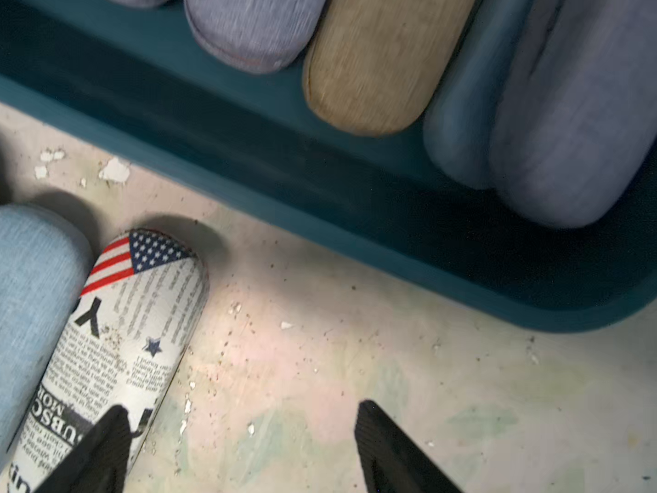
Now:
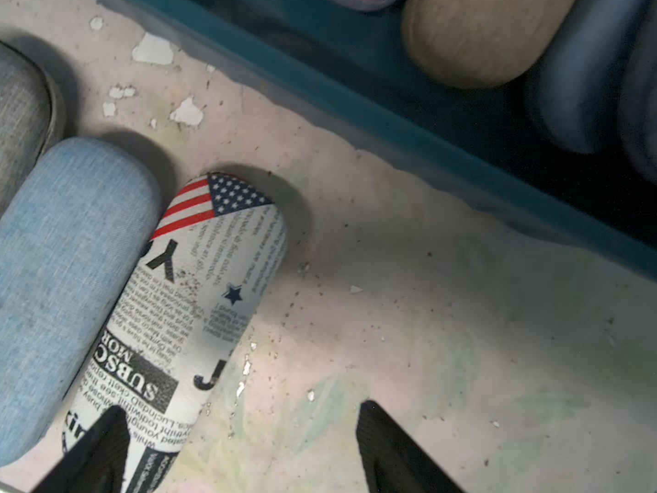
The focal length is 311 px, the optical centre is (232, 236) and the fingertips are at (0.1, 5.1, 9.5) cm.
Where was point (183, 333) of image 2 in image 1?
[108, 386]
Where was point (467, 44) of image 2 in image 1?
[355, 102]
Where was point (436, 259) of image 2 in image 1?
[360, 292]
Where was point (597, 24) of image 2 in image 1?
[472, 78]
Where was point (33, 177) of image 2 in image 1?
out of view
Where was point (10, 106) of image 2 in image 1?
out of view
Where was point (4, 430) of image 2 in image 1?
out of view
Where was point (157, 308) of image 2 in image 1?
[85, 363]
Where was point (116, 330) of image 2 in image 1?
[49, 385]
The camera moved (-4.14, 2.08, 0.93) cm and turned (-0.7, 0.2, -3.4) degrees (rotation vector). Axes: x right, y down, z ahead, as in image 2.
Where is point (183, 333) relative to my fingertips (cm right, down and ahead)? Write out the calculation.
Same point in image 1: (108, 386)
Lens distortion: small
With the camera's turn undone = (108, 386) rotated by (0.7, -0.2, 3.4) degrees = (99, 374)
Disparity in x = 99 − 183 = -84 px
Pixels from centre = 99 − 232 = -133 px
Depth = (focal length × move right − pixels from centre × move ahead) ÷ disparity = (311 × (-4.14) − (-133) × 0.93) ÷ (-84) = (-1287.54 − (-123.69)) ÷ (-84) = -1163.85 ÷ (-84) = 13.9 cm
Right of the camera ≈ -2.2 cm
Down from the camera ≈ 4.0 cm
From the fingertips = (right, down, depth) − fingertips = (-2.2, 4.0, 13.9) − (0.1, 5.1, 9.5) = (-2.3, -1.1, 4.4) cm
Would the fingertips close on that exact spot? no
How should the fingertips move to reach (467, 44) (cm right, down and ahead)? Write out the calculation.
Same point in image 1: (355, 102)
Lens distortion: small
With the camera's turn undone = (355, 102) rotated by (0.7, -0.2, 3.4) degrees = (362, 105)
Disparity in x = 362 − 467 = -105 px
Pixels from centre = 362 − 232 = 130 px
Depth = (focal length × move right − pixels from centre × move ahead) ÷ disparity = (311 × (-4.14) − 130 × 0.93) ÷ (-105) = (-1287.54 − 120.9) ÷ (-105) = -1408.44 ÷ (-105) = 13.4 cm
Right of the camera ≈ 10.2 cm
Down from the camera ≈ -7.7 cm
From the fingertips = (right, down, depth) − fingertips = (10.2, -7.7, 13.4) − (0.1, 5.1, 9.5) = (10.1, -12.8, 3.9) cm
Would the fingertips close on that exact spot? no
